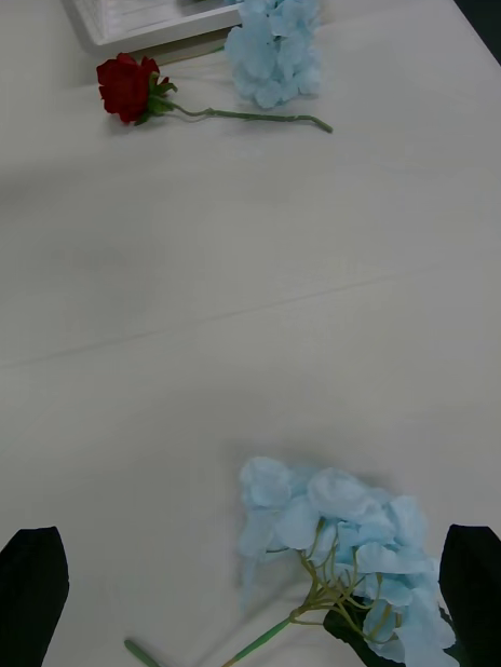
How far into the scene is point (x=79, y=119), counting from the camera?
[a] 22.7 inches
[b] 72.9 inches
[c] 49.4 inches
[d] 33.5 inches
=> a
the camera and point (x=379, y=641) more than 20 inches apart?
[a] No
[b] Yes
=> a
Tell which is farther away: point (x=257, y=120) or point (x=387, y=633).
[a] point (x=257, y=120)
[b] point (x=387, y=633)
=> a
